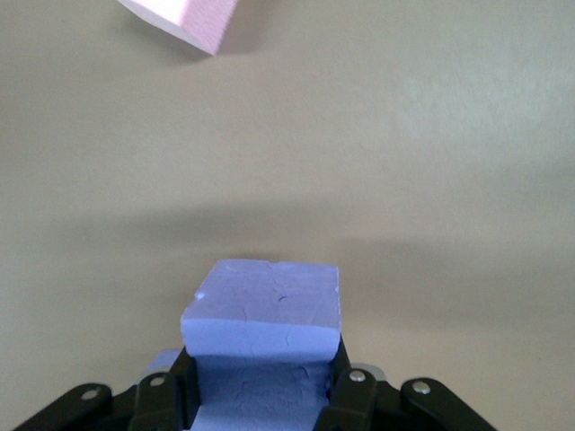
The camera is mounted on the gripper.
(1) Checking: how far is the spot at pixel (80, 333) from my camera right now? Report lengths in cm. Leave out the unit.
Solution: 31.5
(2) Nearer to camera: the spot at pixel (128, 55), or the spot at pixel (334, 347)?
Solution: spot at pixel (334, 347)
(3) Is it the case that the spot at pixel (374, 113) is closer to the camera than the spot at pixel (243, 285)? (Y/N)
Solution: N
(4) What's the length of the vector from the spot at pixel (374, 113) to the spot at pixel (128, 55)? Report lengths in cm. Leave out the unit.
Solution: 19.7
